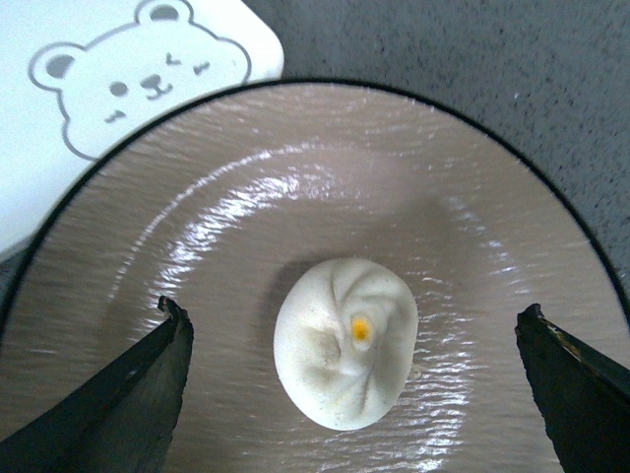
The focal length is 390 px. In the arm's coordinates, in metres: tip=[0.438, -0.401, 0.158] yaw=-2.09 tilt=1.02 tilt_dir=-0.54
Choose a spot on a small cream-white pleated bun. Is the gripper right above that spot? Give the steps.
Small cream-white pleated bun: pixel (346, 345)
Going straight down, the gripper lands at: (337, 349)
Gap right in the image ≈ 0.003 m
Gap up in the image ≈ 0.002 m
Image right, in the arm's axes = (cos(yaw), sin(yaw)) = (cos(-2.09), sin(-2.09)) = (-0.496, -0.868)
Image up, in the arm's axes = (-sin(yaw), cos(yaw)) = (0.868, -0.496)
Move = gap right × image right + gap up × image up = 0.003 × (-0.496, -0.868) + 0.002 × (0.868, -0.496) = (0.000, -0.004) m
Target = tip + move = (0.438, -0.401) + (0.000, -0.004) = (0.438, -0.405) m
Distance to move = √(0.000² + (-0.004)²) = 0.004 m
Lined up (within 0.02 m)? 0.004 < 0.02, so yes
